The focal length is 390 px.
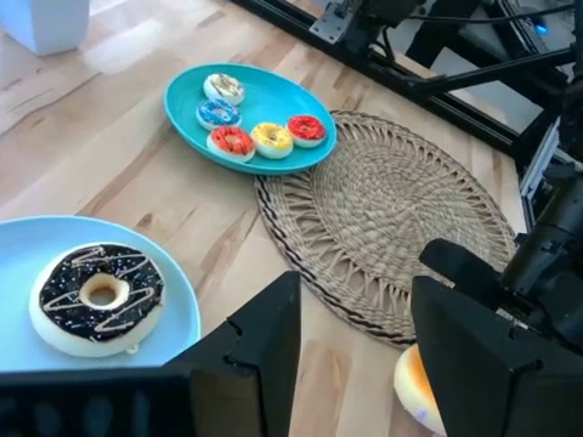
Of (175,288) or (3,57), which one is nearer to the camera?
(175,288)

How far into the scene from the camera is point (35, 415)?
1.48 inches

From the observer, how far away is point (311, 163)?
0.435 metres

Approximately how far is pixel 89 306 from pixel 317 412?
0.181 m

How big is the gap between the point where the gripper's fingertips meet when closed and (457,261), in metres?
0.205

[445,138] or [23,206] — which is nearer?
[23,206]

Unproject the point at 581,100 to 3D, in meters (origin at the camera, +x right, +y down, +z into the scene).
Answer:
(0.225, -0.092, 0.285)

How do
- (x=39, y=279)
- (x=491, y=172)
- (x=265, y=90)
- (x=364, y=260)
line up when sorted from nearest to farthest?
(x=39, y=279) → (x=364, y=260) → (x=265, y=90) → (x=491, y=172)

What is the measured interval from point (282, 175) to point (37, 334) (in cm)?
26.6

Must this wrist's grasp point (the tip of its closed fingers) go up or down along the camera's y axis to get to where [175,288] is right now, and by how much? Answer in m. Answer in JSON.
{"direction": "down", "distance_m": 0.035}

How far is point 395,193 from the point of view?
499 millimetres

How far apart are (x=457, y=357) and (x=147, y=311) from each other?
23.5 centimetres

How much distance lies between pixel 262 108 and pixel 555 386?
48.6cm

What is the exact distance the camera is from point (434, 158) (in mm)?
592

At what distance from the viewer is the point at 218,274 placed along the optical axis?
0.347 m

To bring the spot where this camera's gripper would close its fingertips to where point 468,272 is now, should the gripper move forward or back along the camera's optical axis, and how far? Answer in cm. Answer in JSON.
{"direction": "forward", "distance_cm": 17.6}

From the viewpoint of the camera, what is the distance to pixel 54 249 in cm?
30.6

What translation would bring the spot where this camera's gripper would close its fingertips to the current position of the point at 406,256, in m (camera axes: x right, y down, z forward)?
(0.110, 0.023, 0.325)

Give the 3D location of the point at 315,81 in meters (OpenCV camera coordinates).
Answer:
(0.038, -0.213, 0.615)

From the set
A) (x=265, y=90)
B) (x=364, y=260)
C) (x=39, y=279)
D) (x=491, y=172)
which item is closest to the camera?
(x=39, y=279)

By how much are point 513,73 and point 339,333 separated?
21.23 inches

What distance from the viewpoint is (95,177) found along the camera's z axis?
366 mm

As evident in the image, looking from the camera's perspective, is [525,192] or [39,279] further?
[525,192]

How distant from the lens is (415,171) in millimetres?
551

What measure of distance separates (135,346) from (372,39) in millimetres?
610

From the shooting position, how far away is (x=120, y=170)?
381mm

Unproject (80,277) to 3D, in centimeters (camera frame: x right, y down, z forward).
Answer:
(-13.9, 3.9, 27.2)
